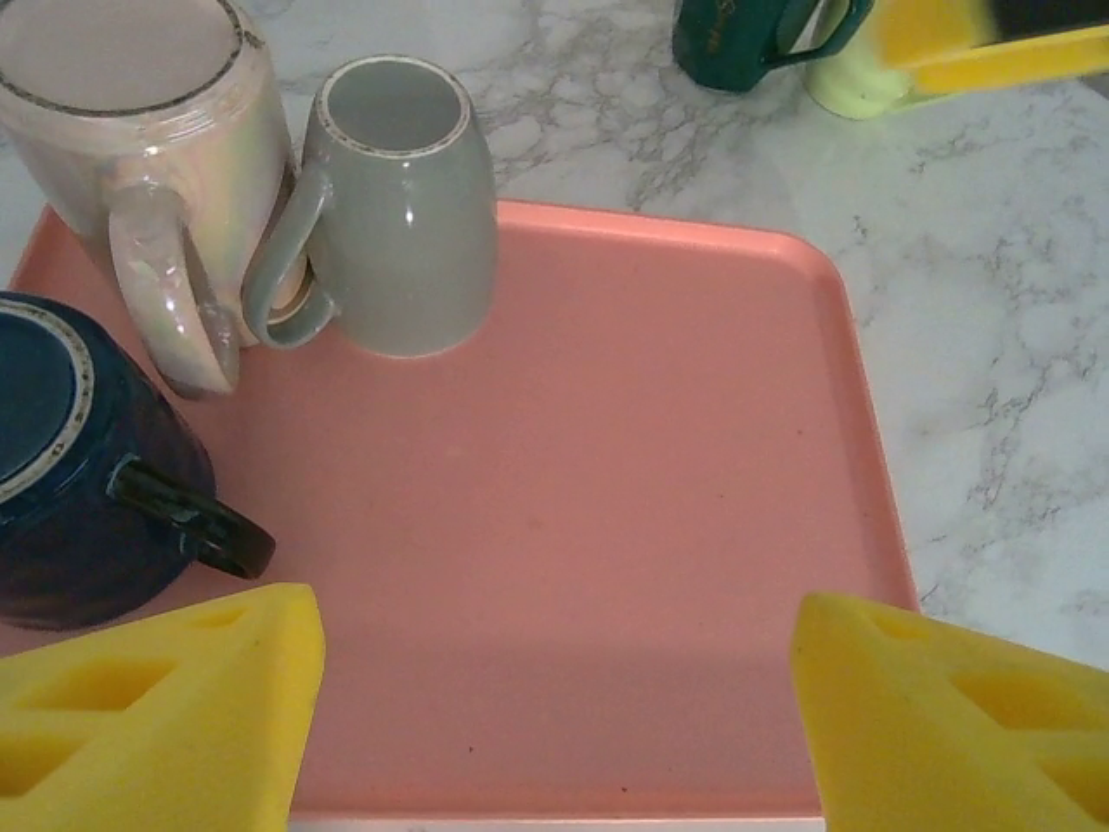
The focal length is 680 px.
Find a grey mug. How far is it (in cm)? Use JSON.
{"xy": [404, 226], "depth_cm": 23.9}
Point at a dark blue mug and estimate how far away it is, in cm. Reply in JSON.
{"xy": [68, 468], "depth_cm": 18.0}
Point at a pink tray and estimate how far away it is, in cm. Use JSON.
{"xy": [609, 574], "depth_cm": 27.2}
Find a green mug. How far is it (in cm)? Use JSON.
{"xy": [726, 42], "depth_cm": 38.9}
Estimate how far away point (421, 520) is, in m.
0.272
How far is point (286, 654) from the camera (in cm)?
8.5
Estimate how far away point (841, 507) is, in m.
0.301
